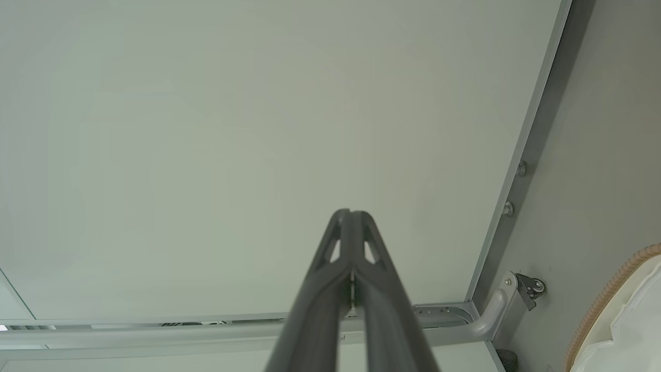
Estimate the true distance between point (87,79) and point (459,270).
A. 186.5 centimeters B. 88.6 centimeters
B

Estimate the true distance between point (517,14) and point (594,53).
A. 11.1 centimeters B. 24.1 centimeters C. 16.3 centimeters
C

Estimate the true distance between point (182,241) and point (118,233).
A. 13.1 centimeters B. 7.7 centimeters
A

Depth comparison between point (87,79) and point (1,296): which is farther?
A. point (1,296) B. point (87,79)
A

does point (118,233) sit closer to the lens than point (594,53) does
A. Yes B. No
B

Which sits further from the lens, point (459,270) or point (517,14)?
A. point (517,14) B. point (459,270)
B

Has point (182,241) got more than 100 centimeters of space between it and the camera?
A. Yes B. No
B

